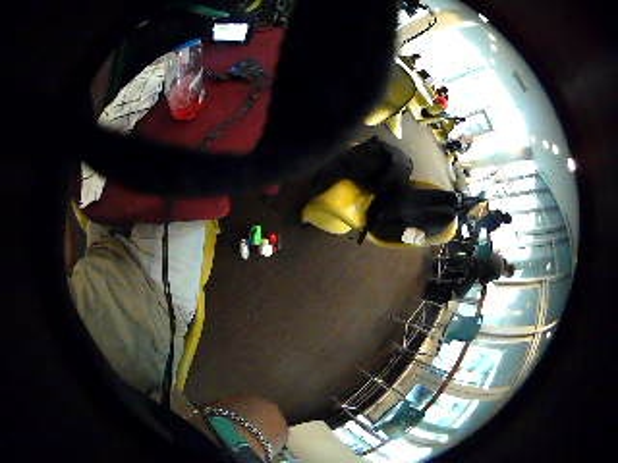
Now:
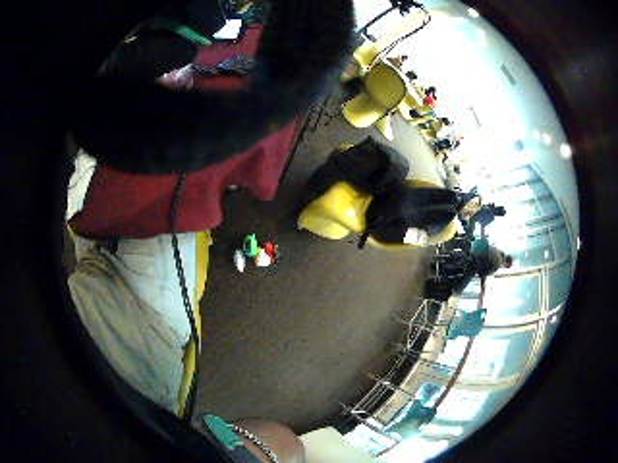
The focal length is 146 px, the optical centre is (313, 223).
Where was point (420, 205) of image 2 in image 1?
[419, 206]
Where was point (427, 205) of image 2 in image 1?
[427, 206]
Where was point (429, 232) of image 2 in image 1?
[428, 233]
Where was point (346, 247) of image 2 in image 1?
[346, 243]
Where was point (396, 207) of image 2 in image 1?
[397, 206]
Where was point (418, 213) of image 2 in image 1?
[417, 213]
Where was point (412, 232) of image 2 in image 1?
[410, 232]
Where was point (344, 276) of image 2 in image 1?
[344, 271]
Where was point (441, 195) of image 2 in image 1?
[442, 197]
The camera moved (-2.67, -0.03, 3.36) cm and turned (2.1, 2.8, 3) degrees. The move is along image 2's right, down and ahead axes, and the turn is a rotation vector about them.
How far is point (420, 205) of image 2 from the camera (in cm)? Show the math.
Match in image 1: (419, 206)
Lens distortion: too large to triangulate
Depth by eye: about 52.4 cm
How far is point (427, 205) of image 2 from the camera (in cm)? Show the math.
Match in image 1: (427, 206)
Lens distortion: too large to triangulate
Depth by eye: about 50.8 cm
